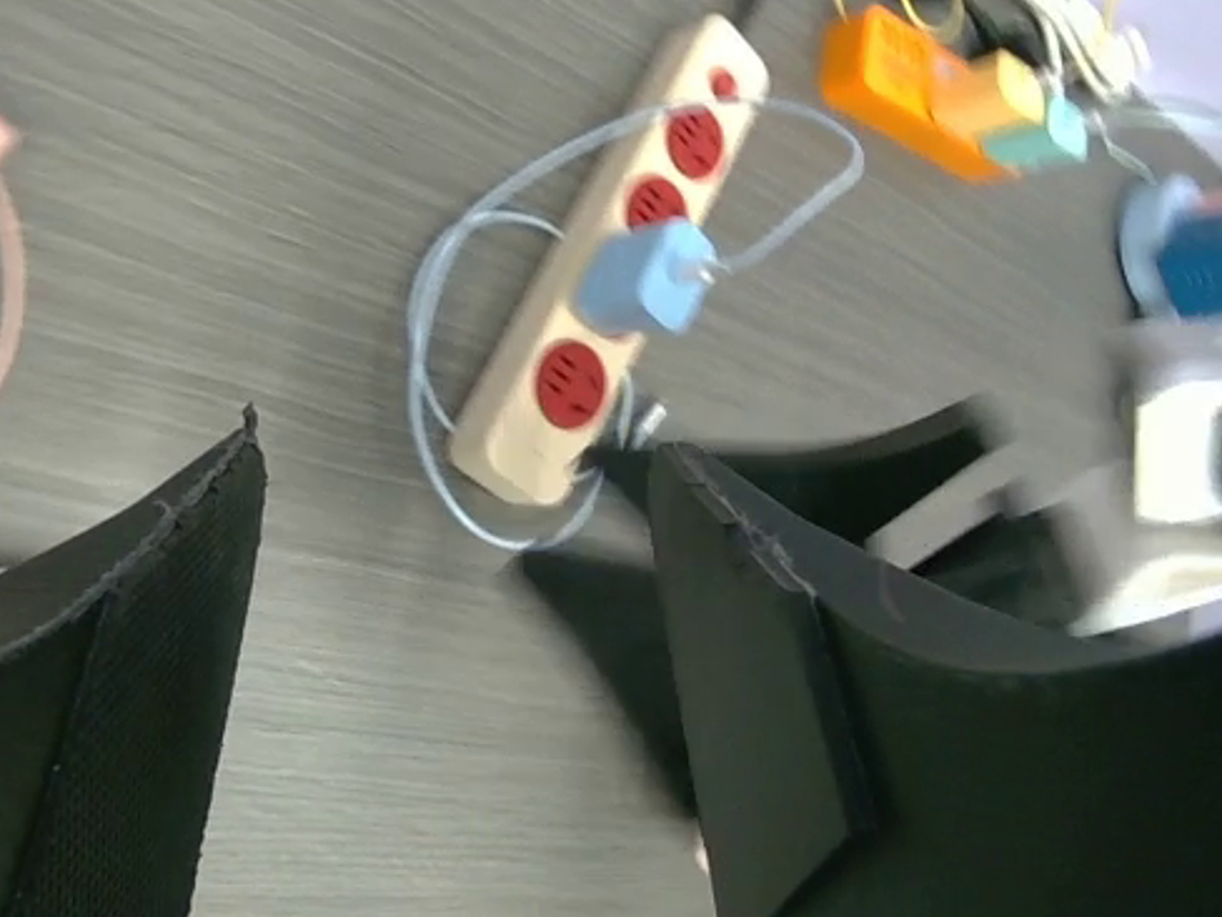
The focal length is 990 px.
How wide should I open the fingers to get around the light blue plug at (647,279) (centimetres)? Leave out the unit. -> 5
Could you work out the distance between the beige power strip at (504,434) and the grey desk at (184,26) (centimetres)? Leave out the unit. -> 19
